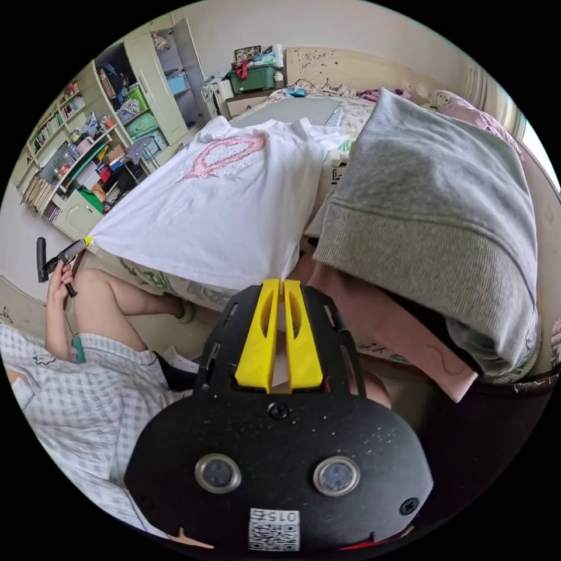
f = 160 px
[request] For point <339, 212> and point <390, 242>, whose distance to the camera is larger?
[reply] Point <339, 212> is farther.
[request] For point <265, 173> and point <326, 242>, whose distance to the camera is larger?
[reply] Point <265, 173> is farther.
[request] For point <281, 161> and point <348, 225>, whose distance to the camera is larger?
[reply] Point <281, 161> is farther.
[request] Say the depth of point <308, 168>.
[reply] The camera is 50.6 centimeters from point <308, 168>.
